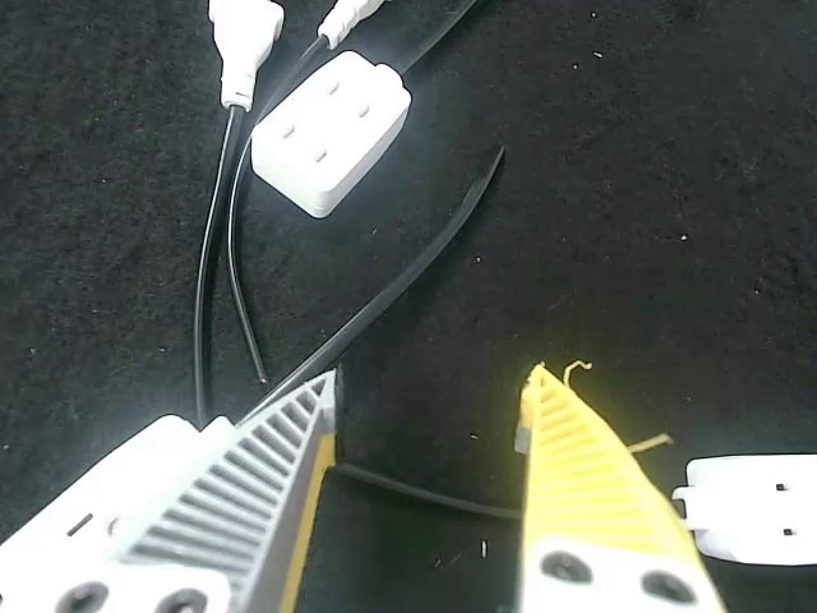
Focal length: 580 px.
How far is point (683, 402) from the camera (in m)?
0.184
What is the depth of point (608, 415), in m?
0.178
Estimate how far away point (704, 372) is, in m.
0.189
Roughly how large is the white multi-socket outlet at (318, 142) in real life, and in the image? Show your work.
Real span ≈ 5.4 cm
Endpoints: (276, 188), (388, 66)
Span in the image = √((388 − 276)² + (188 − 66)²) = 166 px
